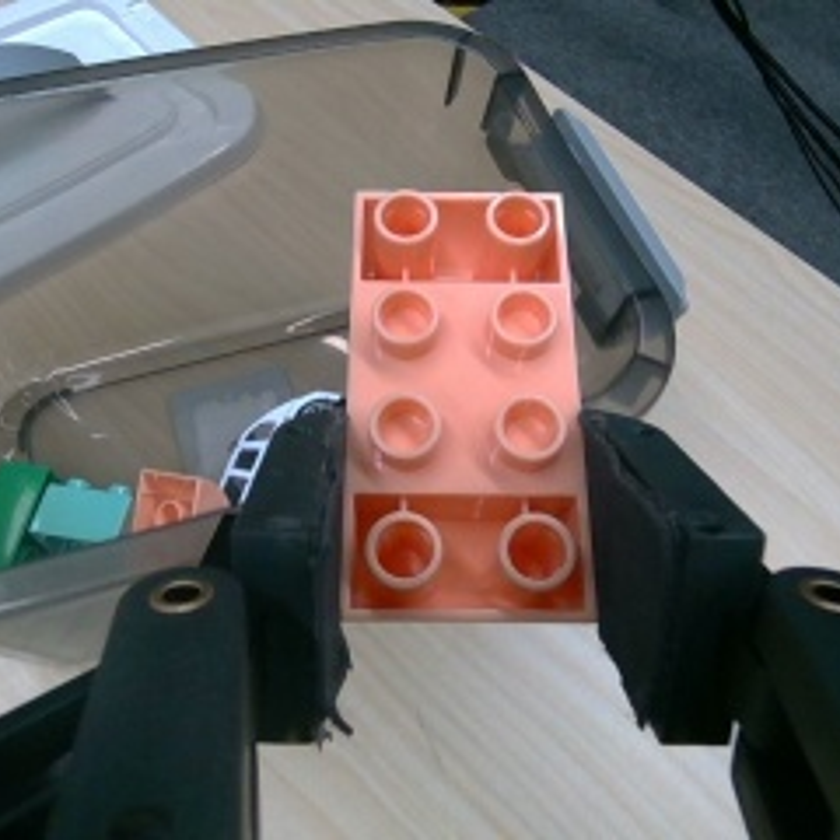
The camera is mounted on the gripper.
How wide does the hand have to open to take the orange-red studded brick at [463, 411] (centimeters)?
around 3.5 cm

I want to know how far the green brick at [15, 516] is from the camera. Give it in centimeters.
around 26.2 cm

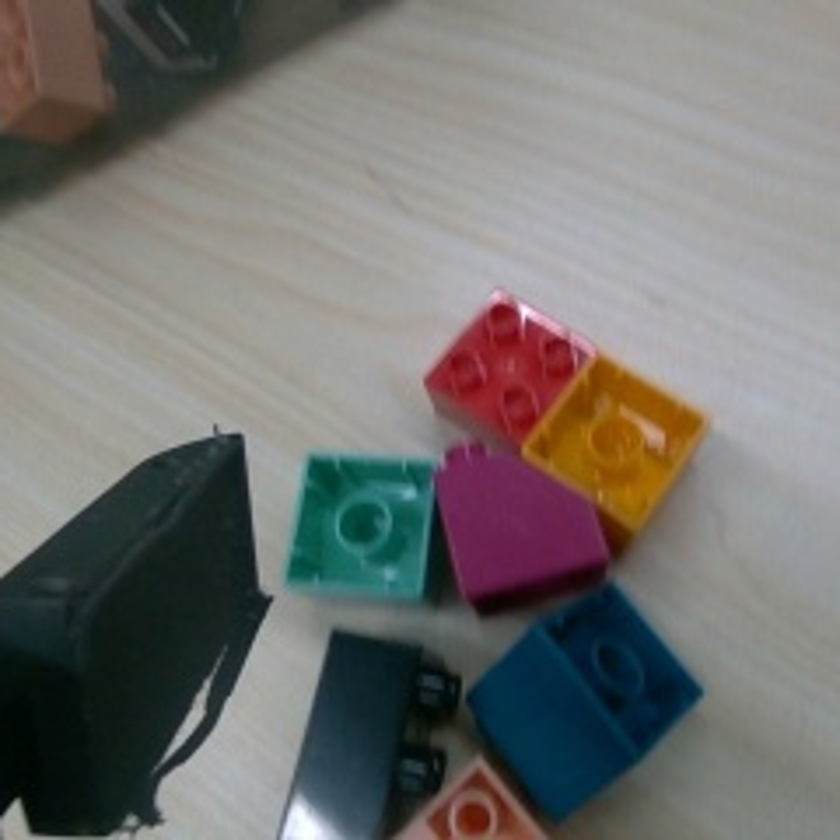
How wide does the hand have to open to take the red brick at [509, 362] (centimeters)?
around 2.9 cm

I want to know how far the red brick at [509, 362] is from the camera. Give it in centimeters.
around 18.7 cm

